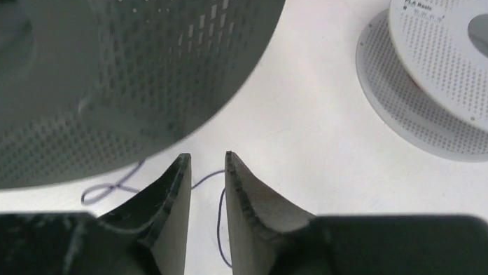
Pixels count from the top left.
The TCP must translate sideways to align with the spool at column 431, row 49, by 19.5 cm to the right.
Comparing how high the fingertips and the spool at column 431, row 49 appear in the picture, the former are lower.
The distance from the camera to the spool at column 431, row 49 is 26.3 cm.
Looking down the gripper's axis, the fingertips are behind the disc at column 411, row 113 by 12.4 cm.
